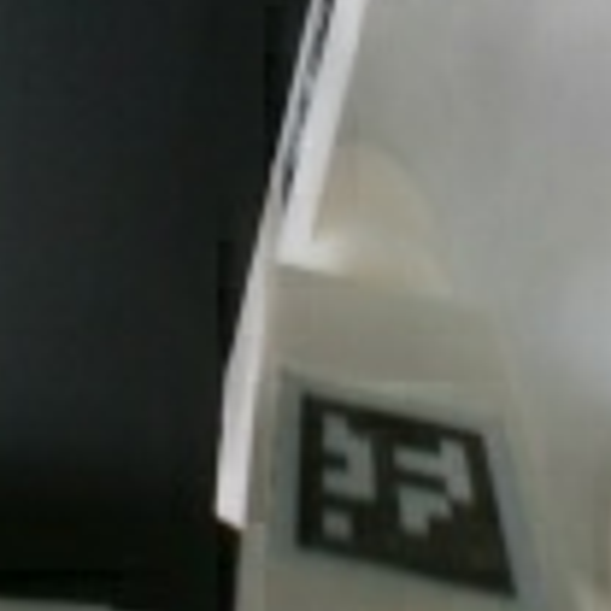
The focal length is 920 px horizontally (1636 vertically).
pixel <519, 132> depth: 6.2 in.
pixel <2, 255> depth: 6.3 in.
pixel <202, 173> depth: 6.2 in.
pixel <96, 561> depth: 6.8 in.
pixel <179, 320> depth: 6.4 in.
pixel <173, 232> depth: 6.3 in.
